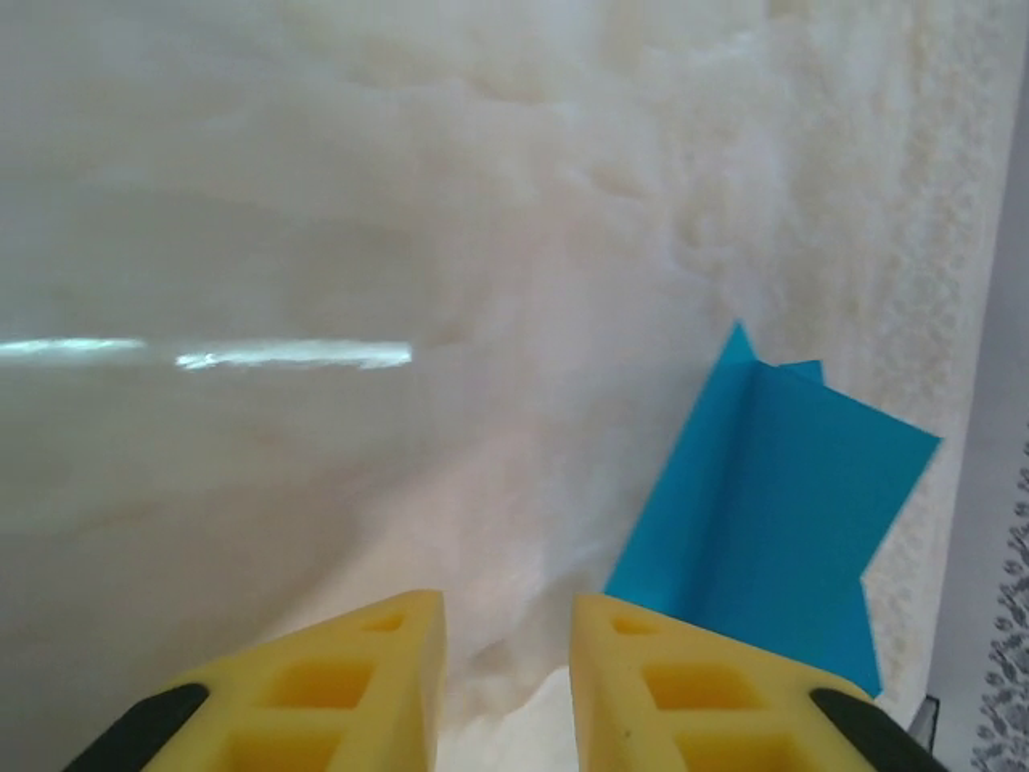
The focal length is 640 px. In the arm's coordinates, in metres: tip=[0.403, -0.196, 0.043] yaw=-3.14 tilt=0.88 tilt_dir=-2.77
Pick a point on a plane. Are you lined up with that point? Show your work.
Plane: at (756, 515)
Going straight down, the gripper lands at: (400, 570)
Offset right in the image ≈ 0.113 m
Offset up in the image ≈ -0.016 m, ignoring height (the point only appears above the landing spot because of the viewpoint)
Image right, in the arm's axes = (cos(yaw), sin(yaw)) = (cos(-3.14), sin(-3.14)) = (-1.000, -0.002)
Image up, in the arm's axes = (-sin(yaw), cos(yaw)) = (0.002, -1.000)
Move = offset right × image right + offset up × image up = 0.113 × (-1.000, -0.002) + (-0.016) × (0.002, -1.000) = (-0.113, 0.016) m
New position = tip + move = (0.403, -0.196) + (-0.113, 0.016) = (0.290, -0.180) m
Distance to move = √((-0.113)² + 0.016²) = 0.114 m
Lined up (within 0.02 m)? 0.114 ≥ 0.02, so no
